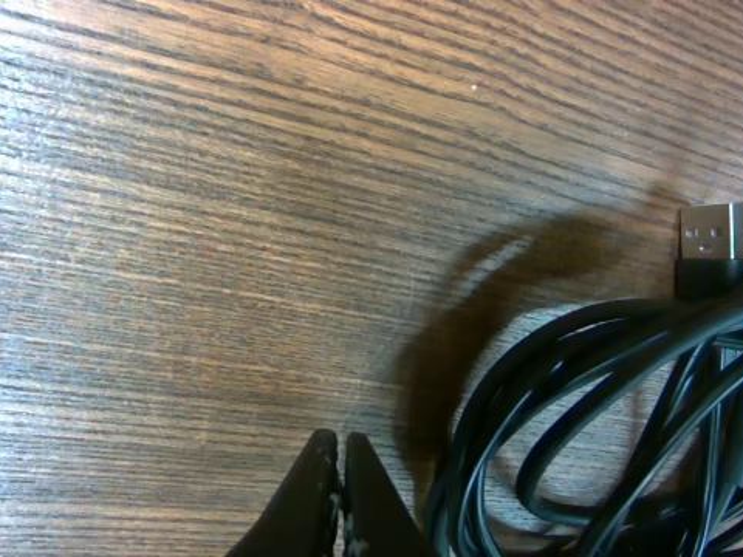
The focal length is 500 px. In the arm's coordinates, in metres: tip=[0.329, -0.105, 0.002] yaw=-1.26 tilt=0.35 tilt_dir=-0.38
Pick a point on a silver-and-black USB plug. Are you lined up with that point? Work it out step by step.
Silver-and-black USB plug: at (709, 240)
Where the gripper would land: (327, 422)
Gap right in the picture ≈ 0.086 m
Gap up in the picture ≈ 0.039 m
Picture right, in the arm's axes = (cos(yaw), sin(yaw)) = (cos(-1.26), sin(-1.26)) = (0.306, -0.952)
Picture up, in the arm's axes = (-sin(yaw), cos(yaw)) = (0.952, 0.306)
Move = gap right × picture right + gap up × picture up = 0.086 × (0.306, -0.952) + 0.039 × (0.952, 0.306) = (0.063, -0.070) m
New position = tip + move = (0.329, -0.105) + (0.063, -0.070) = (0.392, -0.175) m
Distance to move = √(0.063² + (-0.070)²) = 0.094 m
Lined up (within 0.02 m)? 0.094 ≥ 0.02, so no
